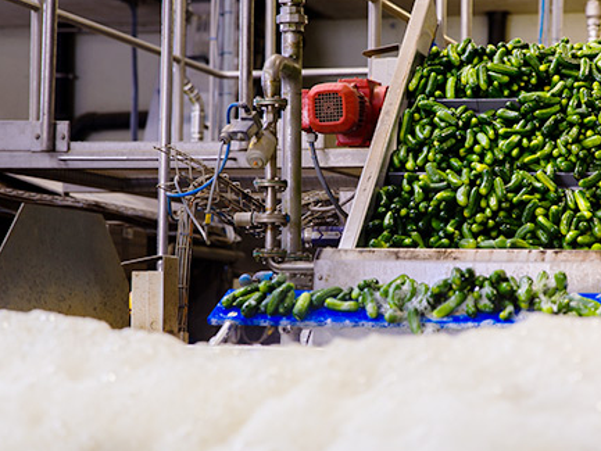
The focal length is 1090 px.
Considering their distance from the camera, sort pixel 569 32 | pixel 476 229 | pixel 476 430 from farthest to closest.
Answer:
pixel 569 32, pixel 476 229, pixel 476 430

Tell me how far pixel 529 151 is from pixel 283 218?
0.99 metres

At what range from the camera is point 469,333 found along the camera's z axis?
1614mm

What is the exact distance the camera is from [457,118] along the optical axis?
4.24 m

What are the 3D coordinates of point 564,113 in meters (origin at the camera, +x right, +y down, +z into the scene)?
(1.03, -0.44, 4.18)

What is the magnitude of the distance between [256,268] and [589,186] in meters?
4.20

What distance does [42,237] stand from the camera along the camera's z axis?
2.82 metres

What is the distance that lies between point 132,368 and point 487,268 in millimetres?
2053

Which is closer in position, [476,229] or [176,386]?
[176,386]

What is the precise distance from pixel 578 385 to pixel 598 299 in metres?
1.87

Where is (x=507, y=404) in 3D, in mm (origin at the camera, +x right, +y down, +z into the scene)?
(235, 204, 1226)

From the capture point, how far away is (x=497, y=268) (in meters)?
3.45

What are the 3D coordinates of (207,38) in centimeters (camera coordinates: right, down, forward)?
(-92, -186, 1089)

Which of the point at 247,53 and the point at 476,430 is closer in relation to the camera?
the point at 476,430

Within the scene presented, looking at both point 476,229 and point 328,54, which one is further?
point 328,54

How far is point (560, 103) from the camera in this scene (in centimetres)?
417

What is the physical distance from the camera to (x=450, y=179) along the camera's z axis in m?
4.02

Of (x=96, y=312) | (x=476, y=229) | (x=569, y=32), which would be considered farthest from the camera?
(x=569, y=32)

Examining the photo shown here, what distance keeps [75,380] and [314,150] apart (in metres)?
3.27

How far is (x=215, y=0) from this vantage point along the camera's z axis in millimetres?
7821

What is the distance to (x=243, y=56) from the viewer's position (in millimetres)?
4752

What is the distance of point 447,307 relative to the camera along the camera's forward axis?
124 inches

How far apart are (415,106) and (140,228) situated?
259 centimetres
